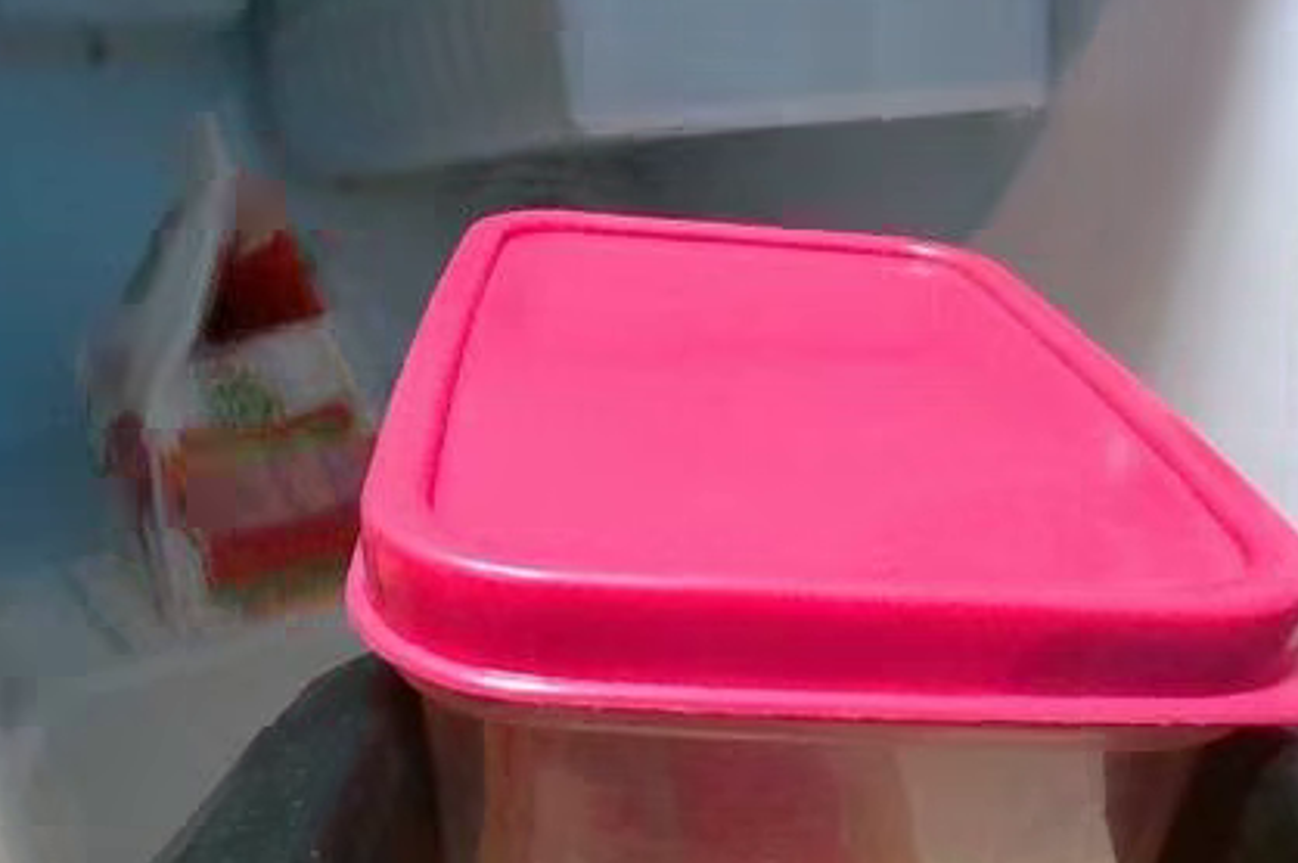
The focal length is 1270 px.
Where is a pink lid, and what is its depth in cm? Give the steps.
Location: (715, 470)
Edges: (375, 449), (1262, 501)
Size in the image = sqrt((1262 - 375)^2 + (501 - 449)^2) = 889 px
True size: about 6.3 cm
Depth = focal length * true size / size in the image = 1270 * 6.3 / 889 = 9.0 cm
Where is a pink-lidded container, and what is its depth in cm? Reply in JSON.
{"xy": [824, 616], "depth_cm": 7.2}
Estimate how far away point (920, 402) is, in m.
0.113
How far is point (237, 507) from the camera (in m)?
0.295
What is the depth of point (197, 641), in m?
0.291
